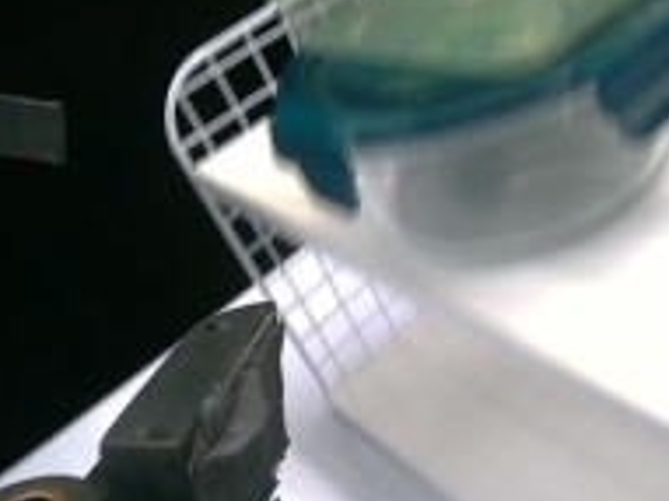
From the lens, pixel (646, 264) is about 9.3 inches away.
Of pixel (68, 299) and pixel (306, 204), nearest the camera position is pixel (306, 204).
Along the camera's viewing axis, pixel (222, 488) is 3.2 inches out.
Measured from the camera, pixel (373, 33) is 9.8 inches away.
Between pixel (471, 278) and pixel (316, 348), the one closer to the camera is pixel (471, 278).
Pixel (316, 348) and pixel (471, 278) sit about 13.5 inches from each other.
